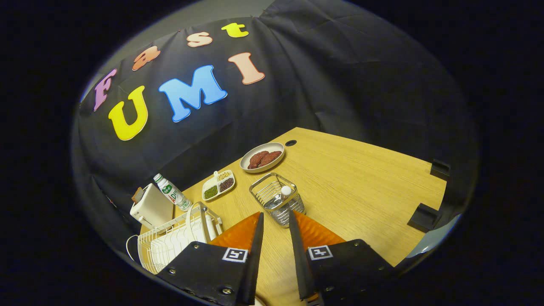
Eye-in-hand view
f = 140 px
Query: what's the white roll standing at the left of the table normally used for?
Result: It looks like a paper towel roll, normally used for wiping up spills and drying things.
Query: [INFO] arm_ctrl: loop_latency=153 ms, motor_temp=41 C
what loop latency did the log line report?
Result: 153 ms
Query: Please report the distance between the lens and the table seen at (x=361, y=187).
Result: approx. 27.3 centimetres
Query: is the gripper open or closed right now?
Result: The gripper is open, with a gap between its two fingers.
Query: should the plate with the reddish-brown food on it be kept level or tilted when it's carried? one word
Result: Level
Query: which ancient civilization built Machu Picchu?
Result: Machu Picchu was built by the Inca in the 15th century.
